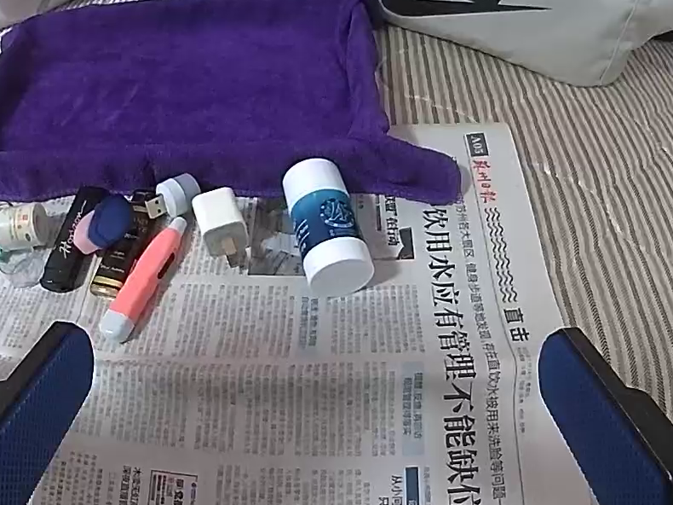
In the real world, how wide is the small white cap near (337, 269)?
1.4 inches
I want to know how far the small white cap near (337, 269) is from the coral pen near (119, 322).
4.8 inches
distance camera the coral pen
10.3 inches
